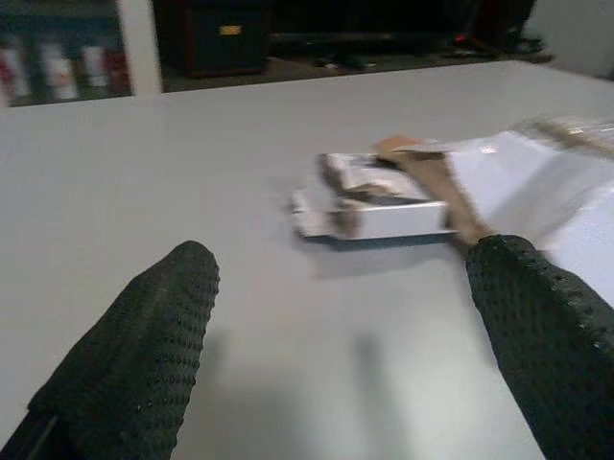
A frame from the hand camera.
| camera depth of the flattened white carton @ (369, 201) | 26 centimeters. |
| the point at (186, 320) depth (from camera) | 8 centimeters. |
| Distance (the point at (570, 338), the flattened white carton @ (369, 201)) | 20 centimeters. |
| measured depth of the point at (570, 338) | 6 centimeters. |
